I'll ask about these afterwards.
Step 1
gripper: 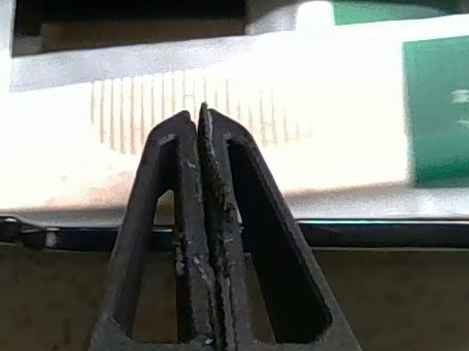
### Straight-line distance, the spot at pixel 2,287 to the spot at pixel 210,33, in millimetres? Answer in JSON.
{"estimate_mm": 79}

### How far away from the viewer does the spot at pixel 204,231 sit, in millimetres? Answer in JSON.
{"estimate_mm": 102}

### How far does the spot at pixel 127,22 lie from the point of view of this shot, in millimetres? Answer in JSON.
{"estimate_mm": 155}

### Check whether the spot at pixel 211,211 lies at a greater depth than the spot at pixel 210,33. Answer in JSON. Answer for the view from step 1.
{"estimate": false}

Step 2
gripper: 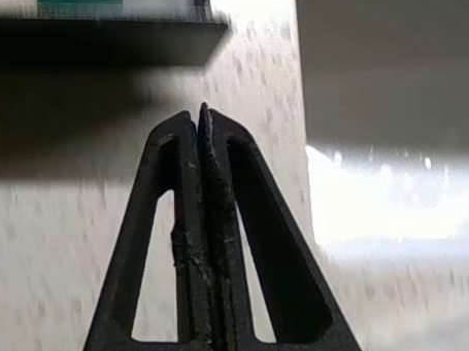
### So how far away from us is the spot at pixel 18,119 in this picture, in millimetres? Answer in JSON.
{"estimate_mm": 239}

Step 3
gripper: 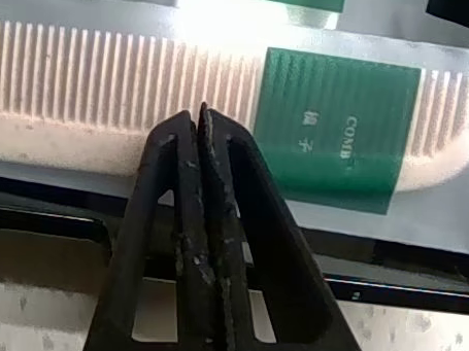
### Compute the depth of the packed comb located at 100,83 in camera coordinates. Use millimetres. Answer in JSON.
{"estimate_mm": 132}

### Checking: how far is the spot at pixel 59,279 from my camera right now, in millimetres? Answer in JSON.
{"estimate_mm": 169}

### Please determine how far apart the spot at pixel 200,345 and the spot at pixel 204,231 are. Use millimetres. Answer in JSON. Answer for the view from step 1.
{"estimate_mm": 24}

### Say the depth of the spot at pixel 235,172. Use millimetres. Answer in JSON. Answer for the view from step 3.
{"estimate_mm": 122}

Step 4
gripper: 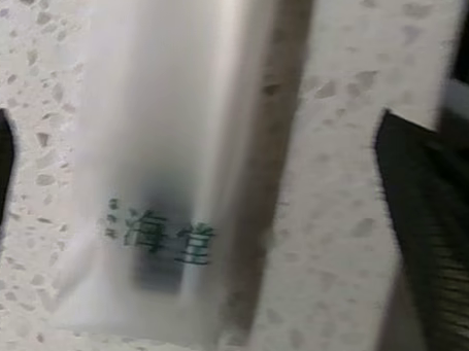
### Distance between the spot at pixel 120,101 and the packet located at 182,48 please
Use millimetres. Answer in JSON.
{"estimate_mm": 17}

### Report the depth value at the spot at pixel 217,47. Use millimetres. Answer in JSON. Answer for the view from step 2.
{"estimate_mm": 228}

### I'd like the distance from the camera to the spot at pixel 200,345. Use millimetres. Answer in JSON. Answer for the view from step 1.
{"estimate_mm": 81}

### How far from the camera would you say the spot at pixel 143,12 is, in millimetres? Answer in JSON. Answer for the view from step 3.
{"estimate_mm": 131}

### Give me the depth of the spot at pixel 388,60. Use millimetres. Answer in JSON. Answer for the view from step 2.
{"estimate_mm": 427}

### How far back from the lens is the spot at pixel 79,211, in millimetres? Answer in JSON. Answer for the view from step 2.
{"estimate_mm": 239}

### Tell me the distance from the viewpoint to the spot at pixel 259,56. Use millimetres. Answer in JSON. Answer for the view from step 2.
{"estimate_mm": 273}

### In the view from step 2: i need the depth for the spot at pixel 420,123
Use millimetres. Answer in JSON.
{"estimate_mm": 427}

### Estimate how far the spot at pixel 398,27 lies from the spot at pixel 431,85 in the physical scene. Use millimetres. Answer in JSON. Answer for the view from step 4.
{"estimate_mm": 14}

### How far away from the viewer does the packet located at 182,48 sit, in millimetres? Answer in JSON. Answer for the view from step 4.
{"estimate_mm": 135}

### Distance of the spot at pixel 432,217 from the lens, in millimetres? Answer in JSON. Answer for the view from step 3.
{"estimate_mm": 141}

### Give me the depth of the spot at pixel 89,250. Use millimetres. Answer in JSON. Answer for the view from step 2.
{"estimate_mm": 238}

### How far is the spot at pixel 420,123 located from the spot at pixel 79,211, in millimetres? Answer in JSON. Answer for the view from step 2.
{"estimate_mm": 255}

